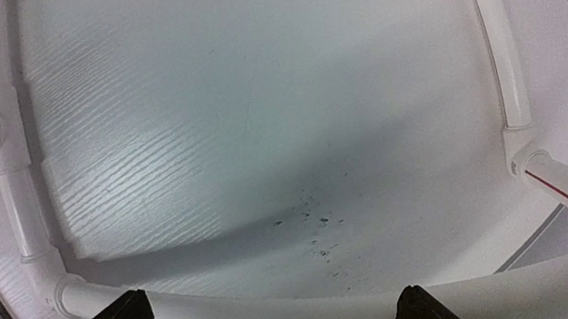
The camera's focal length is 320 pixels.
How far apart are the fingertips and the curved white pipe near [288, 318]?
The curved white pipe near [288, 318] is 1.2 in away.
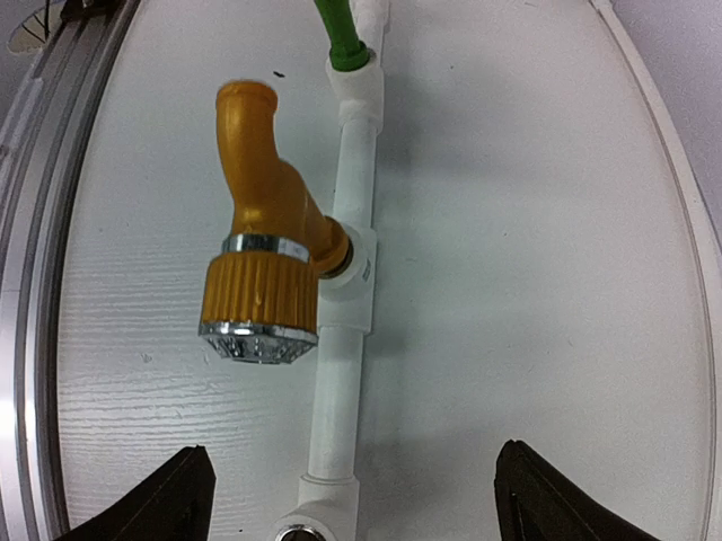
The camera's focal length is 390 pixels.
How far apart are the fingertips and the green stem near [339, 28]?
The green stem near [339, 28] is 9.1 in away.
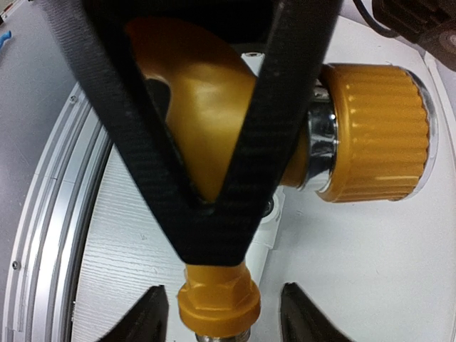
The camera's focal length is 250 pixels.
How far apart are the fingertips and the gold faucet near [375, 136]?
The gold faucet near [375, 136] is 3.2 in away.
